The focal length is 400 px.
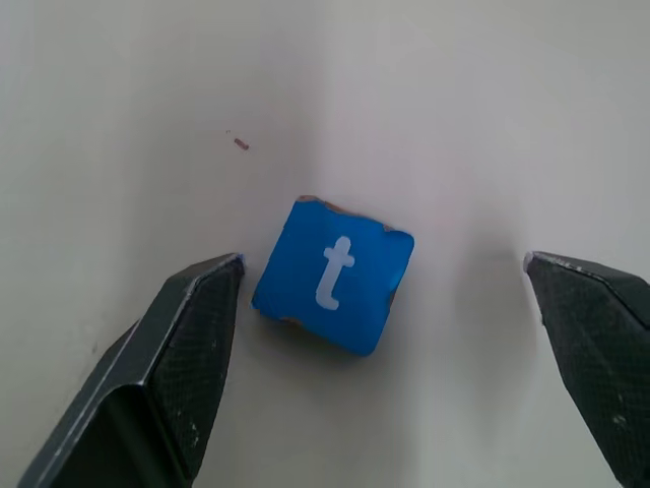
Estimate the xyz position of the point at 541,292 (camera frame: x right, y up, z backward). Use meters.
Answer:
(0.051, -0.011, -0.092)

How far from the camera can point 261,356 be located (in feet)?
0.31

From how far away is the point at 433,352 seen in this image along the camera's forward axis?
0.10m

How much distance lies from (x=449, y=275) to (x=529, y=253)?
22 millimetres

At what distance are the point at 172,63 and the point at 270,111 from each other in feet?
0.10

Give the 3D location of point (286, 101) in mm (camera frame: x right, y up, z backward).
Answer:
(-9, 40, -113)

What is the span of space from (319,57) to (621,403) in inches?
4.26

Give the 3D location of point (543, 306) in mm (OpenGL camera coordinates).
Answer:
(51, -14, -91)

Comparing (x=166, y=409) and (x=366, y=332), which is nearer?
(x=166, y=409)

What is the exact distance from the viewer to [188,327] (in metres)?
0.07

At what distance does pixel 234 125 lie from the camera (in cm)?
11.0

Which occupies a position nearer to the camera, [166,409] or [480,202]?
[166,409]

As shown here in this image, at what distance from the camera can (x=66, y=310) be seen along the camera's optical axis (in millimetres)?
95

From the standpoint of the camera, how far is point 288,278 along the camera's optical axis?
0.305 ft

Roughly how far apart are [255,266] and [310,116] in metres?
0.04

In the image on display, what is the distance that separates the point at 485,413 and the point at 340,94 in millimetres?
93

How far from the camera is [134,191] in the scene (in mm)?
103

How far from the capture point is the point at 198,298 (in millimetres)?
73

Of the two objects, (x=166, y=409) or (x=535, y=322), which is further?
(x=535, y=322)

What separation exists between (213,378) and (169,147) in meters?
0.06

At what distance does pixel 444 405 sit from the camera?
0.319ft
